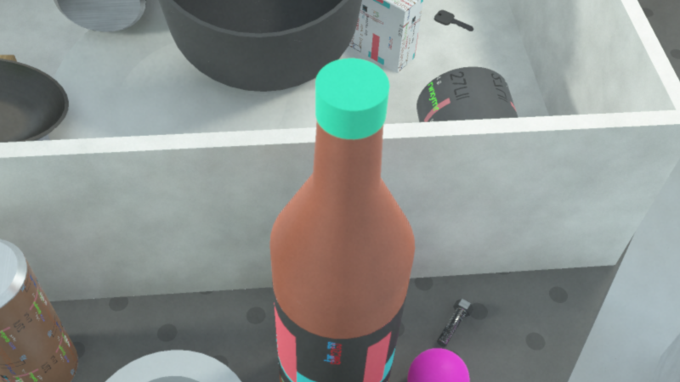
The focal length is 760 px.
[request] I want the one farther from the camera, the bolt at (455, 321) or the box at (388, 22).
[reply] the box
[request] I want the one farther from the camera, the bottle at (342, 249) or the key at (450, 19).
[reply] the key
[request] I want the one farther from the camera, pixel (286, 193) or pixel (370, 294).
[reply] pixel (286, 193)
[request] please estimate depth for pixel (19, 71)
(Unit: m)
[reply] about 0.620 meters
[request] camera to pixel (237, 257) distance pls
(Unit: m)
[reply] about 0.552 meters
